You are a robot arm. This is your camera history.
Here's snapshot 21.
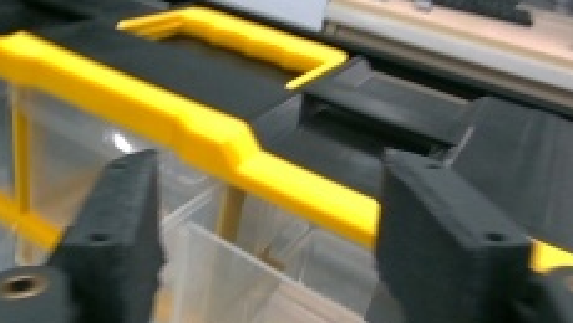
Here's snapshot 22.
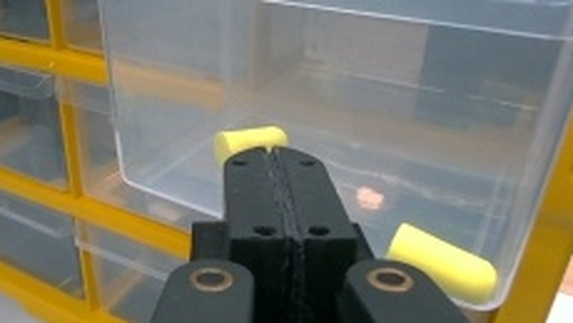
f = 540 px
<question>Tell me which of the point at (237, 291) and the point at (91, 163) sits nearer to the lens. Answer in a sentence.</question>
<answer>The point at (237, 291) is nearer the lens.</answer>
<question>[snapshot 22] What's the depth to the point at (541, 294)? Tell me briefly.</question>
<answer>Roughly 9 in from the viewpoint.</answer>
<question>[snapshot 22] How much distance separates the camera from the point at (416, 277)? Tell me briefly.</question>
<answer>Roughly 3 in from the viewpoint.</answer>
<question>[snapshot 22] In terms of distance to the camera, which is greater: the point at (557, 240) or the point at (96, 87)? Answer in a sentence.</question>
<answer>My answer is the point at (96, 87).</answer>
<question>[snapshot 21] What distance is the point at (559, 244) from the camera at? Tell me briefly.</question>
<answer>Around 7 in.</answer>
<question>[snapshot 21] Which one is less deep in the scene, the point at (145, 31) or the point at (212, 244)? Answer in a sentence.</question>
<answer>That would be the point at (212, 244).</answer>
